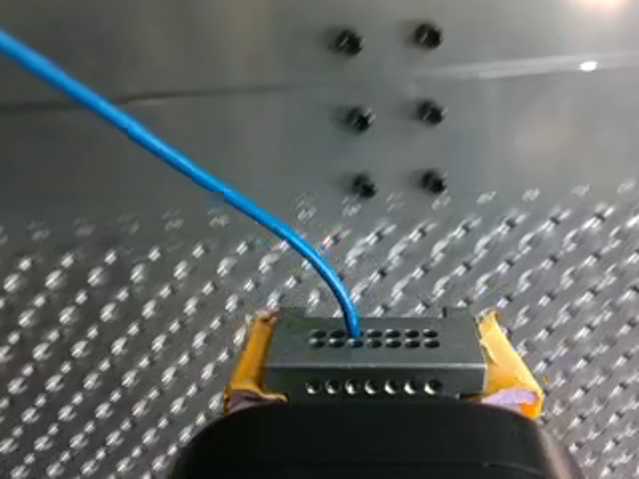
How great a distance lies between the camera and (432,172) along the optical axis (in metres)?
0.256

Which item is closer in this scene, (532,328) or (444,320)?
(444,320)

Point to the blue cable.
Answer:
(164,150)

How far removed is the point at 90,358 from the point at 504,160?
221 millimetres

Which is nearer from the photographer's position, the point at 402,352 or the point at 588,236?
the point at 402,352

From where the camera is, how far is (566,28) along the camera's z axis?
227 mm

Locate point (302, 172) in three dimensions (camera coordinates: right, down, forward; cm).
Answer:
(-0.7, -2.9, 25.9)

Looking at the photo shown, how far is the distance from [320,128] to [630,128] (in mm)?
128

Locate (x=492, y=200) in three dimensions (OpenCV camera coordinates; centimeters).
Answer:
(7.6, -1.7, 26.0)

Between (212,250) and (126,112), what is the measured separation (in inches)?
2.70

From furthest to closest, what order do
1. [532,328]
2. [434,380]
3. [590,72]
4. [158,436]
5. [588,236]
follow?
[158,436], [532,328], [588,236], [590,72], [434,380]

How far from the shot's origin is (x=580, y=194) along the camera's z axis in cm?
25.7

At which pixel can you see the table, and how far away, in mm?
[638, 330], 287 mm

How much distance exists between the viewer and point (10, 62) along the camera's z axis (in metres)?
0.245

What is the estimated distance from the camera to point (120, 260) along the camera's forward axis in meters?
0.283

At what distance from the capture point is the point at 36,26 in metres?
0.239

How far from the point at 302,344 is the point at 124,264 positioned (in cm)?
19.0

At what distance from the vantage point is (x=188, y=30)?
236 mm

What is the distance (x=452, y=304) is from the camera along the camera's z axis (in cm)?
28.5

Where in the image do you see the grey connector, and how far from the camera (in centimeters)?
[376, 346], 11.4 centimeters
